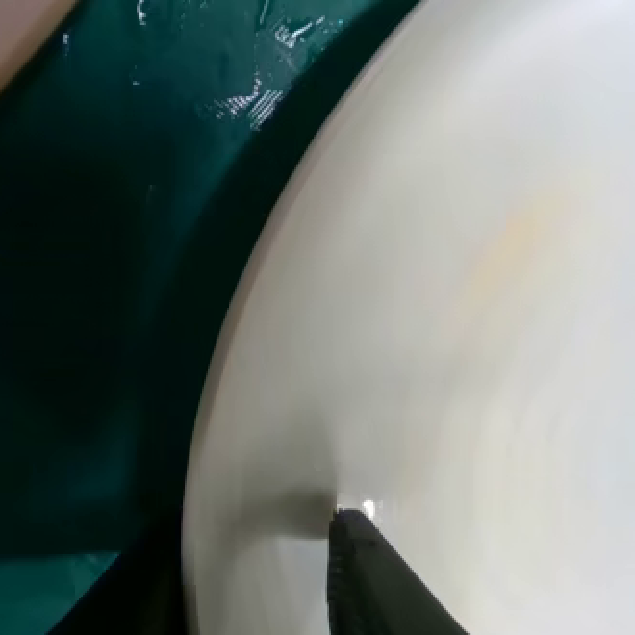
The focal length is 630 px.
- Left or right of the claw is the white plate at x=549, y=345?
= right
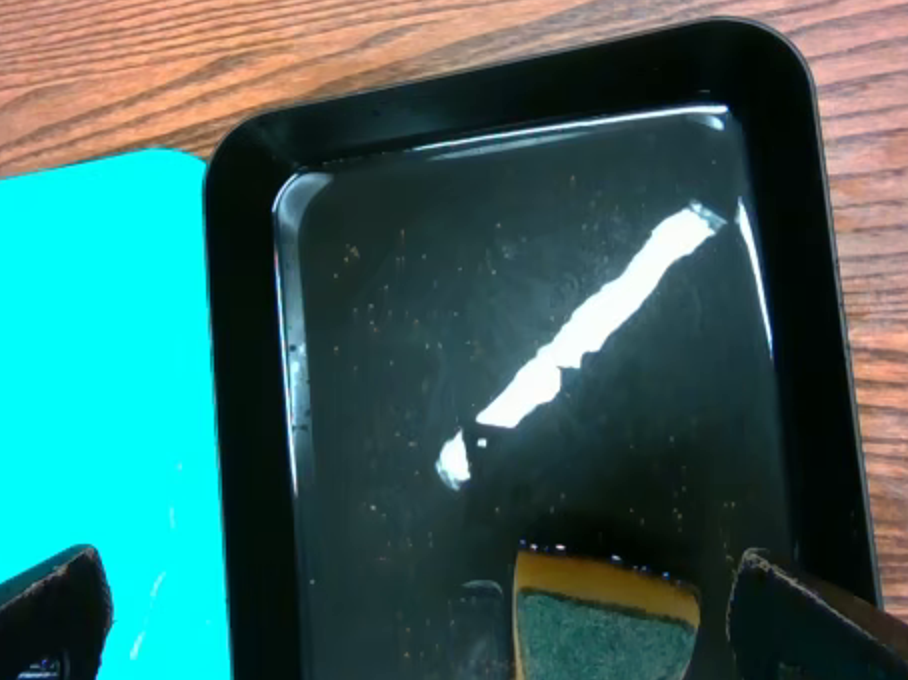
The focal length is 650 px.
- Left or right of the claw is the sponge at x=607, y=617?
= right
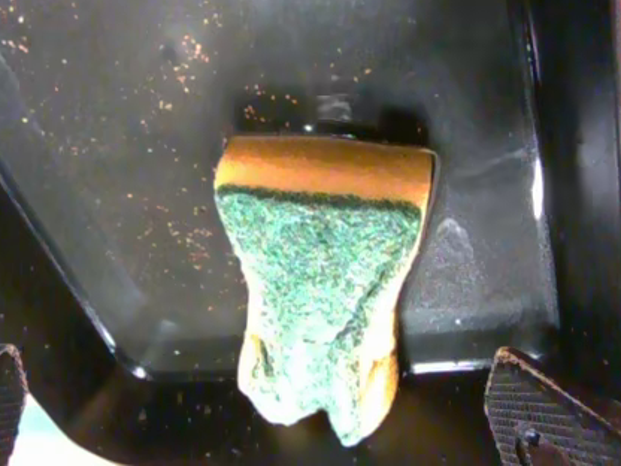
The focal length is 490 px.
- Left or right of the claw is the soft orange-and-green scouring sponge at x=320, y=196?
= right
